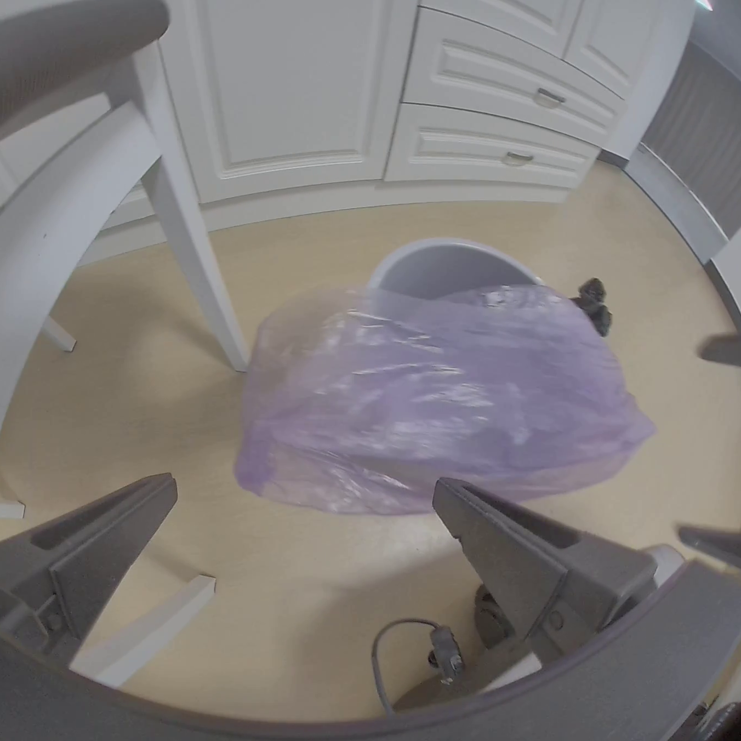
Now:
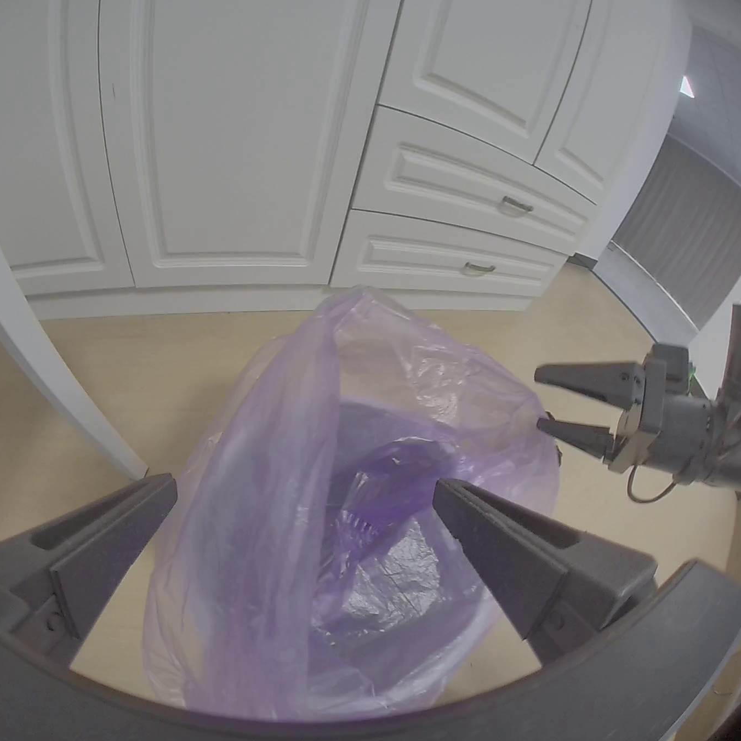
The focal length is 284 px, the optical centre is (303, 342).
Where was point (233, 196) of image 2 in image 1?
[292, 99]
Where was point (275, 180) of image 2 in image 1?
[331, 80]
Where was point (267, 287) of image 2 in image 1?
[326, 187]
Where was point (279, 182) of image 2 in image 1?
[334, 82]
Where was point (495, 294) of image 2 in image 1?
[535, 185]
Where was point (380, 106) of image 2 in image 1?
[422, 7]
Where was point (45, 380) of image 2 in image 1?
[197, 250]
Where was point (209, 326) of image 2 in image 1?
[275, 231]
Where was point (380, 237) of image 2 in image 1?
[429, 129]
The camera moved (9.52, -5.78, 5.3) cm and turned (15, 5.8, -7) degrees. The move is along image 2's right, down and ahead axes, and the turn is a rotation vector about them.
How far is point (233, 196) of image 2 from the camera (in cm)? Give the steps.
Match in image 1: (292, 99)
Lens distortion: too large to triangulate
Depth by eye ≈ 42.6 cm
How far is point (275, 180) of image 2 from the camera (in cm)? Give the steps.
Match in image 1: (331, 80)
Lens distortion: too large to triangulate
Depth by eye ≈ 42.1 cm
